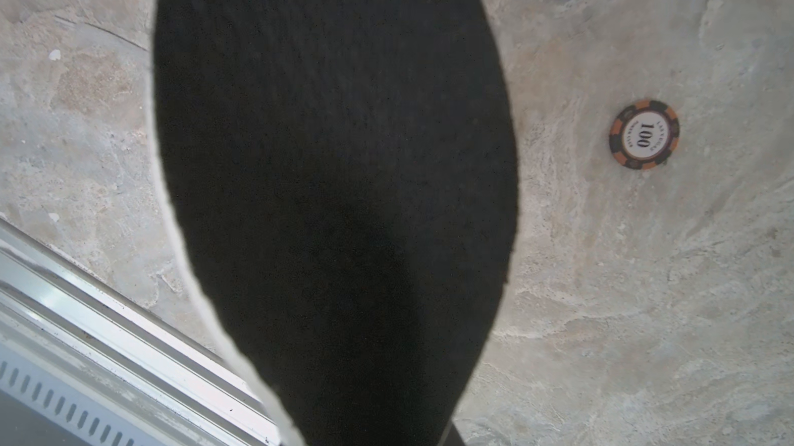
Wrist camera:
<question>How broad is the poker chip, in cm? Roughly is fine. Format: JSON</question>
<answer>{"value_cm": 4}</answer>
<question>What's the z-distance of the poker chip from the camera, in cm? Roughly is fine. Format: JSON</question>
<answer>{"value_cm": 22}</answer>
